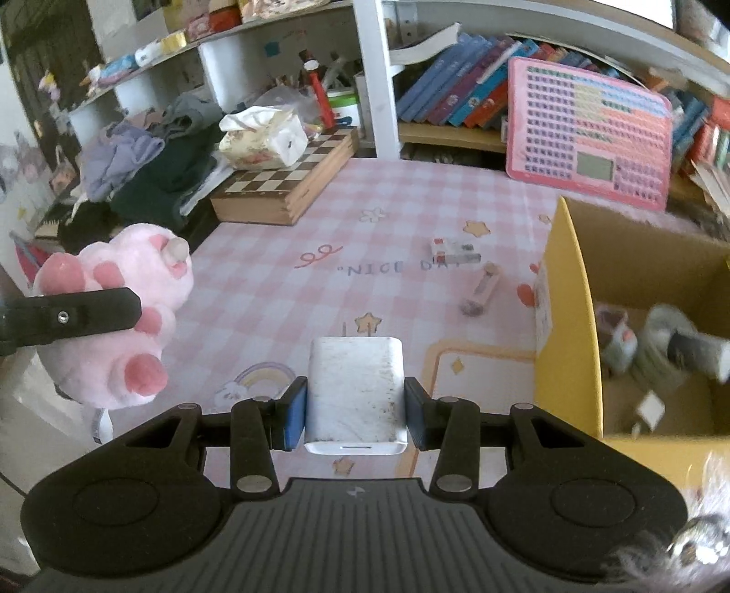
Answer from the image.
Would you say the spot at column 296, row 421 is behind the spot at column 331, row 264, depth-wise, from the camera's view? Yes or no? no
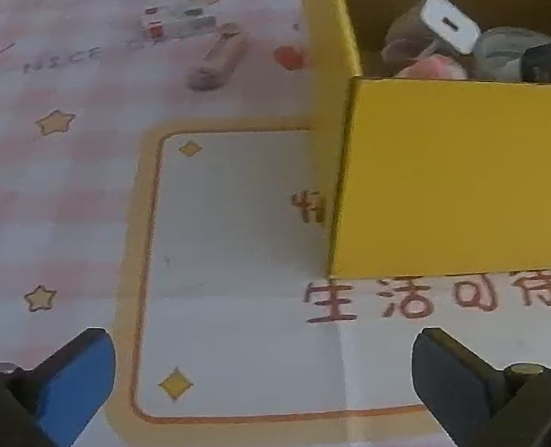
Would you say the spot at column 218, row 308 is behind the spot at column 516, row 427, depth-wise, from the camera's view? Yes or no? yes
